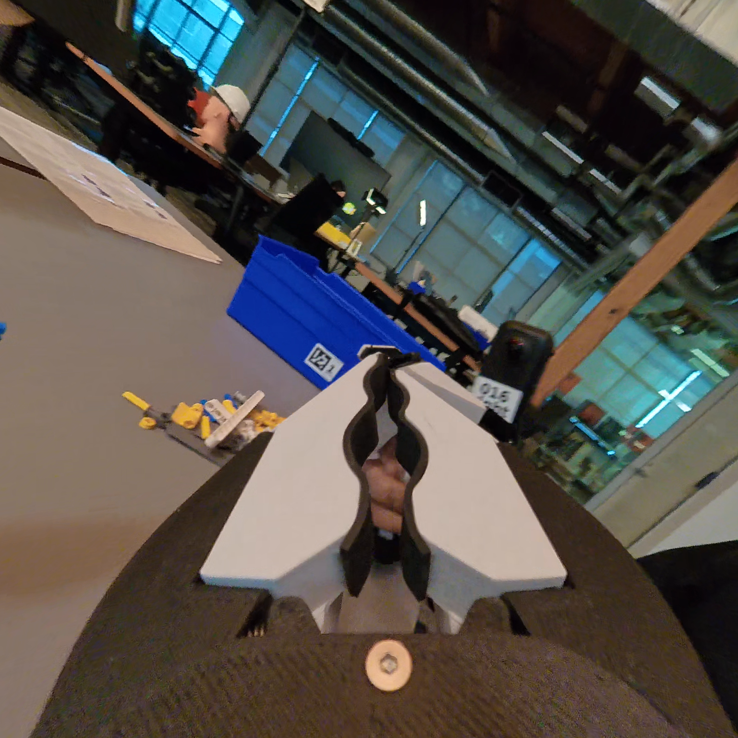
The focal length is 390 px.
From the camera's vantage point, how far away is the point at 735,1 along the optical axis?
1880 millimetres

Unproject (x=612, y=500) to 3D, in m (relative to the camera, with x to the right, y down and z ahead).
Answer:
(2.251, 1.226, 3.296)

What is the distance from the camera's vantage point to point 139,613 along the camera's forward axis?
2.31 inches

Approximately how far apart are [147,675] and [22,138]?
0.700 m

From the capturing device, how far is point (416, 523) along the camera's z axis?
0.234ft

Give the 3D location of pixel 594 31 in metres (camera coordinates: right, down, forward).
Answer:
(1.785, -2.610, 3.161)

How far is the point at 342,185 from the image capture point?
4.834 meters

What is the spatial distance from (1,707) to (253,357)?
0.343 meters

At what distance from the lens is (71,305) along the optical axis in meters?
0.311

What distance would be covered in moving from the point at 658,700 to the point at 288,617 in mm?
51

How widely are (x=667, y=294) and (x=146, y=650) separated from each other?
589.9cm

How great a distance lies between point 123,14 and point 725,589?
674 millimetres

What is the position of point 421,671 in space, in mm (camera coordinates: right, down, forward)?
(7, 39, 46)

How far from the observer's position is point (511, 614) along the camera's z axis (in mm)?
55

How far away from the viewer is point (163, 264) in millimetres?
500

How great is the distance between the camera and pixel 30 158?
499mm

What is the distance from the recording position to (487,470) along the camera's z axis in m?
0.083
